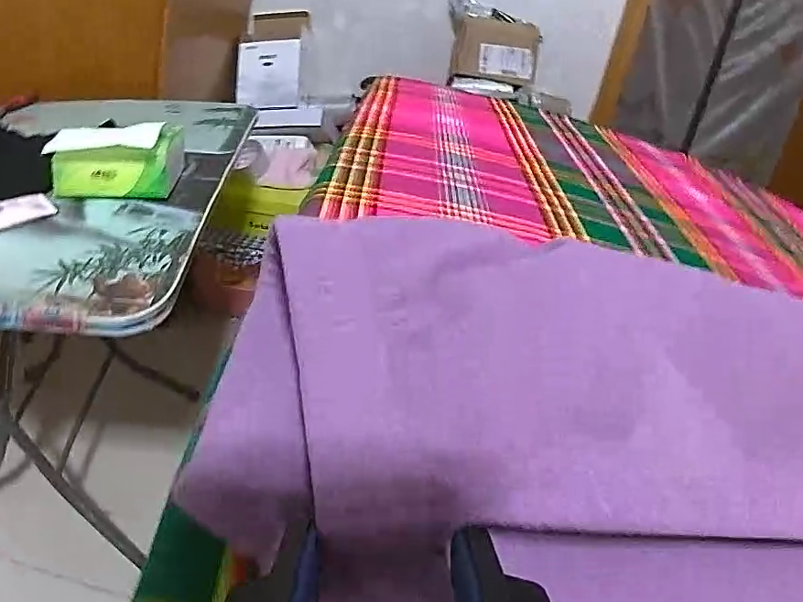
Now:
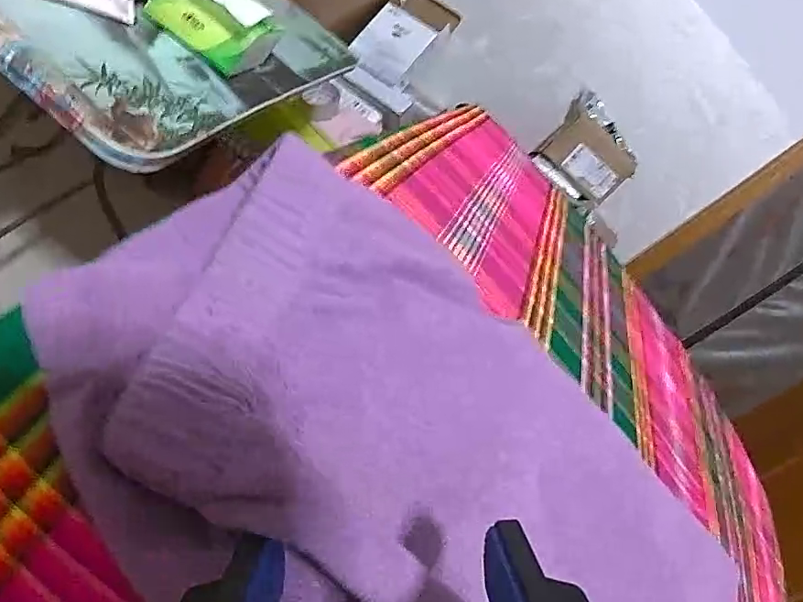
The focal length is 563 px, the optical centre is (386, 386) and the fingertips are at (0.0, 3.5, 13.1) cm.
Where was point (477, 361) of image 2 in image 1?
[556, 293]
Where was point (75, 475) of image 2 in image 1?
[318, 601]
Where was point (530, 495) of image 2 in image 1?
[672, 374]
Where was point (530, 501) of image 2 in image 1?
[676, 378]
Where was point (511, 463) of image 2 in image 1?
[643, 358]
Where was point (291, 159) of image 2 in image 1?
[294, 238]
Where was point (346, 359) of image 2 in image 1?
[460, 363]
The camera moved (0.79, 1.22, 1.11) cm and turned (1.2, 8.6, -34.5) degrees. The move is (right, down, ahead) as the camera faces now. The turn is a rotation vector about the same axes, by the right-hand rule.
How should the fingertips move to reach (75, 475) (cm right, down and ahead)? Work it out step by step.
In image 1: (318, 601)
Lens distortion: noticeable, but triangulation still works here
With the camera's turn undone = (318, 601) rotated by (-1.2, -8.6, 34.5) degrees = (113, 518)
Parallax in y = 518 - 475 = 43 px
Pixels from centre = 518 - 386 = 132 px
Depth = (focal length * move down - pixels from centre * move ahead) / parallax = (563 * 1.22 - 132 * 1.11) / 43 = (686.86 - 146.52) / 43 = 540.34 / 43 = 12.6 cm
Right of the camera: about -7.9 cm
Down from the camera: about 2.2 cm
From the fingertips = (right, down, depth) - fingertips = (-7.9, 2.2, 12.6) - (0.0, 3.5, 13.1) = (-7.9, -1.3, -0.5) cm
Would closing now pinch that exact spot? no
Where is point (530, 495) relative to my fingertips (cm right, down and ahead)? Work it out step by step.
In image 1: (672, 374)
Lens distortion: too large to triangulate
Depth by eye: about 19.8 cm
Right of the camera: about 5.2 cm
Down from the camera: about 3.9 cm
From the fingertips = (right, down, depth) - fingertips = (5.2, 3.9, 19.8) - (0.0, 3.5, 13.1) = (5.2, 0.4, 6.7) cm
Would closing now pinch that exact spot? no
